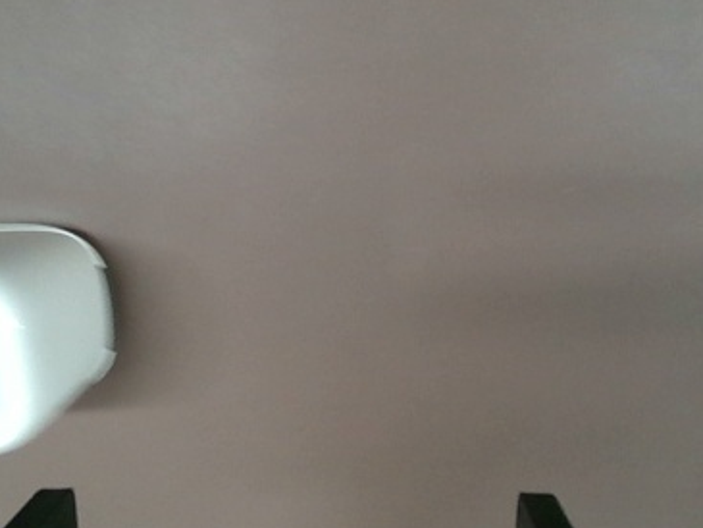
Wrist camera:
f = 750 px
Camera-to-spot at pixel (174, 359) range? I need it in mm. No need to be exact. 621
What's the depth of the spot at pixel (467, 141) in this frame? I need it in mm. No need to be exact. 590
what is distance of the spot at pixel (517, 120) to the camera
I need it in mm. No need to be exact. 587
How much distance separates the camera from the spot at pixel (524, 143)? I need it in mm. No need to be exact. 590
Estimate the distance between the camera and the spot at pixel (370, 305). I need it in mm. No need to be exact. 613
what is distance of the spot at pixel (598, 232) to the camera
I need it in mm. No need to be exact. 603
Estimate the camera's range to the spot at pixel (131, 160). I need it in mm. No need to be exact. 591
Quick check: how far is the spot at pixel (517, 120) from the spot at pixel (370, 305)? I need it in mm. No need to be exact. 188
